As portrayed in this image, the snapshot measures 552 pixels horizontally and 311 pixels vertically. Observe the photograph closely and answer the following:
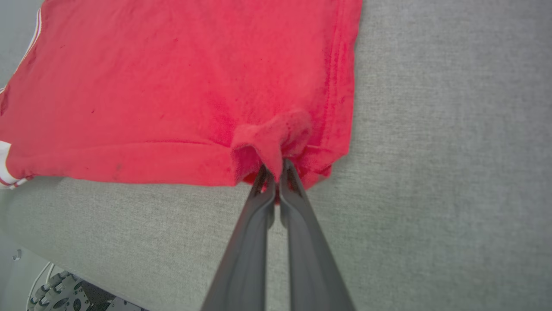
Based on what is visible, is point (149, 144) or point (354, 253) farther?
point (149, 144)

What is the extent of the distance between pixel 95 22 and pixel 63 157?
153mm

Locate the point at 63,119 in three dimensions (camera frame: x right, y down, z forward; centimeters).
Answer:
(-22.0, -3.6, 21.0)

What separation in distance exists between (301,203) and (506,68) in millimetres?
155

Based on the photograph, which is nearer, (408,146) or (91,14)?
(408,146)

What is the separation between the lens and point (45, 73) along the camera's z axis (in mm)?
241

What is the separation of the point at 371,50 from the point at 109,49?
0.807 ft

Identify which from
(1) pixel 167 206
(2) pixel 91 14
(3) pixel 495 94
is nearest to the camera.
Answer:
(3) pixel 495 94

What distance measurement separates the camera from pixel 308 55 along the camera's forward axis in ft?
0.475

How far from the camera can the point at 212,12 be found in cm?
17.6

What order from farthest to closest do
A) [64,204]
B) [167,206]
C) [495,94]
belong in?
[64,204], [167,206], [495,94]

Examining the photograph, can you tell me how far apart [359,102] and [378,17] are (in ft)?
0.218

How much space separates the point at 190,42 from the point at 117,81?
0.085 m

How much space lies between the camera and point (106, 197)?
0.594ft

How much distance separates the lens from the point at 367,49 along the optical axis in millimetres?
143

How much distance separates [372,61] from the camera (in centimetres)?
14.0

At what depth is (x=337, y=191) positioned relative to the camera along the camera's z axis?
131 millimetres

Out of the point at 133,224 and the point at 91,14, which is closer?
the point at 133,224

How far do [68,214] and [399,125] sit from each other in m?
0.291

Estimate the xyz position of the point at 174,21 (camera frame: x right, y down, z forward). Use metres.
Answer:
(-0.090, -0.119, 0.185)

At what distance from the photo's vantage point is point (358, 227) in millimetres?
126

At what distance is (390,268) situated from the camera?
4.71 inches

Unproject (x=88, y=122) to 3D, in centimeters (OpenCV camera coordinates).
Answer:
(-17.8, -3.0, 19.5)
